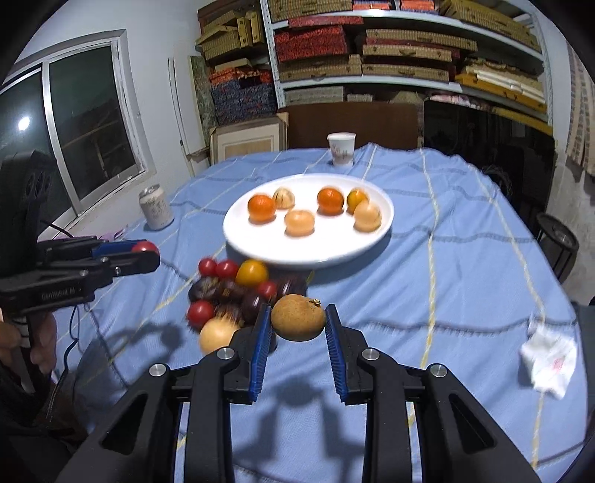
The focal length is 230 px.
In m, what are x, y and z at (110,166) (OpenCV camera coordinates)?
(-1.205, -0.555, 1.011)

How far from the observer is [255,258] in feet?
0.859

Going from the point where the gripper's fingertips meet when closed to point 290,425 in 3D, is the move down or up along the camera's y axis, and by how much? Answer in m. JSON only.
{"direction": "down", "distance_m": 0.097}

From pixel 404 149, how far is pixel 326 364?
138.1 cm

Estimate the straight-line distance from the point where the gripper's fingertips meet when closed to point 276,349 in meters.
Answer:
0.093

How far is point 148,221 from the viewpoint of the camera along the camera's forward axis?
16.95 inches

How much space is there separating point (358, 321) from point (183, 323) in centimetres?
19.7

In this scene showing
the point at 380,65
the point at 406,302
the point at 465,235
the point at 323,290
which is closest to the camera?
the point at 406,302

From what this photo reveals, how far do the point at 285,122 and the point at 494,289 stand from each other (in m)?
1.471

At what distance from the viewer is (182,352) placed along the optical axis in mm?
205

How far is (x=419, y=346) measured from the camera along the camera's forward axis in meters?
0.176

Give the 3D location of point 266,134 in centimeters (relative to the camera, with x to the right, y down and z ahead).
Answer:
(-21.6, -80.1, 138.8)

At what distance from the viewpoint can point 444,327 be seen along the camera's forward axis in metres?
0.183

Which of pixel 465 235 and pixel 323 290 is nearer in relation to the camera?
pixel 323 290

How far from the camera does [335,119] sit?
4.067 ft

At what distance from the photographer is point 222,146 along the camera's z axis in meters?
1.532

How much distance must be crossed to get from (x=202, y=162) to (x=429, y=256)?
70.85 inches

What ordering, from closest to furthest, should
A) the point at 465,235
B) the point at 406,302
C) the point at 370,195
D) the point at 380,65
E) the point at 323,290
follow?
the point at 406,302 → the point at 323,290 → the point at 465,235 → the point at 370,195 → the point at 380,65

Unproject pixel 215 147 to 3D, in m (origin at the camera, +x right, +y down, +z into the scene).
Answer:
(-0.640, -0.816, 1.551)

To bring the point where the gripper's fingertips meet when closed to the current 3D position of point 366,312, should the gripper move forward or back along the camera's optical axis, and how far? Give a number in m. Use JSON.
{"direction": "forward", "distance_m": 0.092}

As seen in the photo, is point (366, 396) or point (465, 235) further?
point (465, 235)

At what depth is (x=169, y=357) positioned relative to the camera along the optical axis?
199mm

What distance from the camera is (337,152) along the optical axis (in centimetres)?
54.7

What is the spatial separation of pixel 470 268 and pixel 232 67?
6.388 feet

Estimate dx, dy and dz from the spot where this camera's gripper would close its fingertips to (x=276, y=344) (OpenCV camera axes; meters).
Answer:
(-0.022, 0.050, 0.074)

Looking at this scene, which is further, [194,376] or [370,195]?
[370,195]

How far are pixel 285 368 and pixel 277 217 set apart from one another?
253 millimetres
